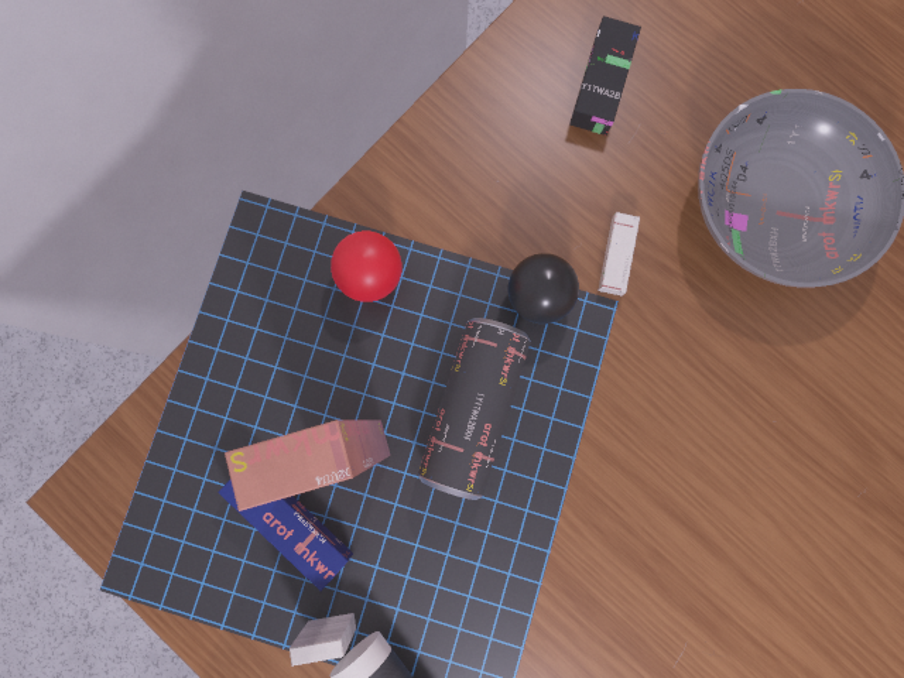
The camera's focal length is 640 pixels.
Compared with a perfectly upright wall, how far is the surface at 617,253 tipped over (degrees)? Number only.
89
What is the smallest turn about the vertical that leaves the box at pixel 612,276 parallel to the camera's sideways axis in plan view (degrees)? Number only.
78
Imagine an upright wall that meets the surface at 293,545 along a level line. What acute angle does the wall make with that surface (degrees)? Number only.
90
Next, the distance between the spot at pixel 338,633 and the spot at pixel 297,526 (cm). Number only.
8.3
